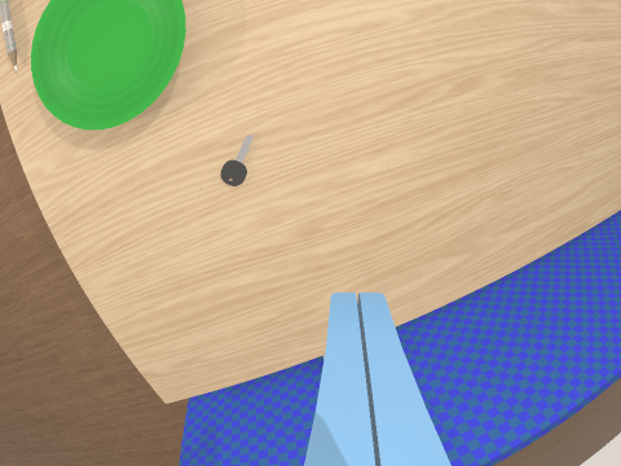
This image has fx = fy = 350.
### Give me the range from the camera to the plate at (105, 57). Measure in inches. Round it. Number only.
11

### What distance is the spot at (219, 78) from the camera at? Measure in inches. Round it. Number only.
12

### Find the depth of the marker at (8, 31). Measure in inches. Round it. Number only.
9

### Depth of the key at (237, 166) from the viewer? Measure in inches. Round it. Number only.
14

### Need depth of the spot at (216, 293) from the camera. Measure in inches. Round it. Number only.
15

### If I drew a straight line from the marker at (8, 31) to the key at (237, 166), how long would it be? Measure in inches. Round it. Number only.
13

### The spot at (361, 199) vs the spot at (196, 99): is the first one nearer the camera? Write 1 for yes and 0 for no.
0

